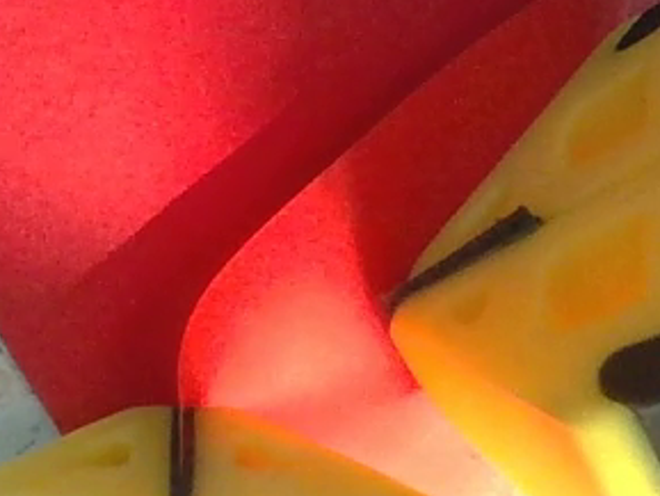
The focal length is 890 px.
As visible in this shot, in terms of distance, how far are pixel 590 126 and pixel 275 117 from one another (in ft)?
0.103

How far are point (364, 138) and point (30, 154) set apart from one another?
0.036 metres

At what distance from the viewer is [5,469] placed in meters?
0.075

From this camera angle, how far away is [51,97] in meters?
0.082

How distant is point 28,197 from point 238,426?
0.097 ft

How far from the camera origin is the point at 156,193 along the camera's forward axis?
8.9 centimetres

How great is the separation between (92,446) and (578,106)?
60 millimetres

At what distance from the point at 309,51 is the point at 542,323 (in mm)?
37

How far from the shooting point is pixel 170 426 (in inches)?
3.35

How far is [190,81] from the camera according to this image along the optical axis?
8.9 centimetres

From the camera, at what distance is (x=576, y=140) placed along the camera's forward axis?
0.093 metres

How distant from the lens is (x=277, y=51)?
0.093 metres

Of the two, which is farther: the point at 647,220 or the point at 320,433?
the point at 320,433

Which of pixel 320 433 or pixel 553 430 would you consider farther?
pixel 320 433

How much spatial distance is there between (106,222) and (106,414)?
0.020 m

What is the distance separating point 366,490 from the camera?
0.077m

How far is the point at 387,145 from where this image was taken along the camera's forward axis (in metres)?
0.100

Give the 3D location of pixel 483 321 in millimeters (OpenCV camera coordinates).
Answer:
(13, 6, 85)

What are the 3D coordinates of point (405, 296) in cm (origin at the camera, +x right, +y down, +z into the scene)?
(0.8, 0.5, 10.0)

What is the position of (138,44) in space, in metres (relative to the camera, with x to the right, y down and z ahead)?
(-0.019, -0.020, 0.085)
